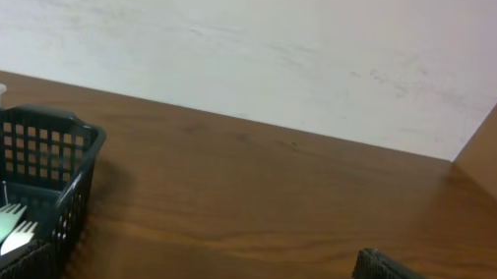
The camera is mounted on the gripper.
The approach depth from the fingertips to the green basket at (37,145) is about 222 millimetres.
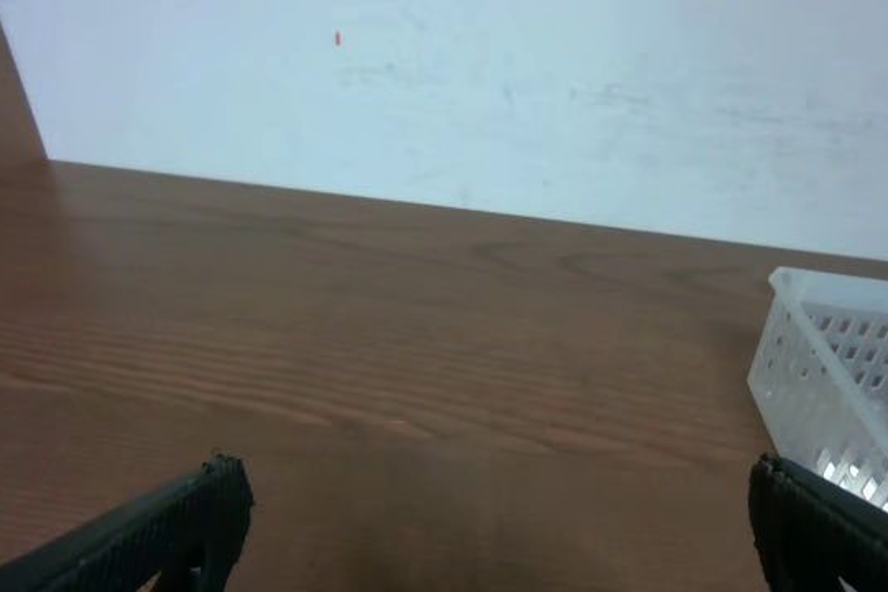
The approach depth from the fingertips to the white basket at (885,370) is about 248 millimetres.
